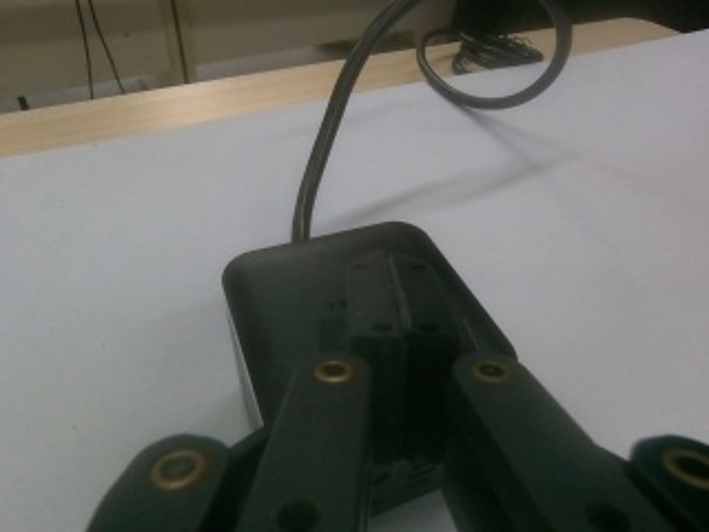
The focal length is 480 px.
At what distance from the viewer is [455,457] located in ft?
0.244

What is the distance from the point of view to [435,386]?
0.260ft

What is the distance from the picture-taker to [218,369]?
0.553 ft

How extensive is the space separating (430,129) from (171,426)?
22.4 centimetres

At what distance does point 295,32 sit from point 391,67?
1153 mm

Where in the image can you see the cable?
(324, 156)

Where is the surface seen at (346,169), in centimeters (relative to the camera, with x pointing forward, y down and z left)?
(26.0, -5.2, 0.4)

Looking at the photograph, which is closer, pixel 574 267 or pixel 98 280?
pixel 98 280

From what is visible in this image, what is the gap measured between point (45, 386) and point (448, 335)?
0.483ft

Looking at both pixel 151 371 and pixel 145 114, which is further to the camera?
pixel 145 114

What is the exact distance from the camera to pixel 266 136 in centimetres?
27.8

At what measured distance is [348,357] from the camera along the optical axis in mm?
75

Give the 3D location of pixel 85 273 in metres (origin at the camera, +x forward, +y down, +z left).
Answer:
(0.195, 0.003, 0.112)

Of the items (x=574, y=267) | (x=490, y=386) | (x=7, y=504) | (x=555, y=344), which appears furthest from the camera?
(x=574, y=267)

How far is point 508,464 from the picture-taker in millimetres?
56

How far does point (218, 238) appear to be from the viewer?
0.705 ft

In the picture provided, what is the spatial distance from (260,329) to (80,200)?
0.177 m

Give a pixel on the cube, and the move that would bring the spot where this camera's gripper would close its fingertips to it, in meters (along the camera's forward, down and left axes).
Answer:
(284, 293), offset (0.004, -0.001, 0.023)

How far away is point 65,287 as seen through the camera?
189 mm
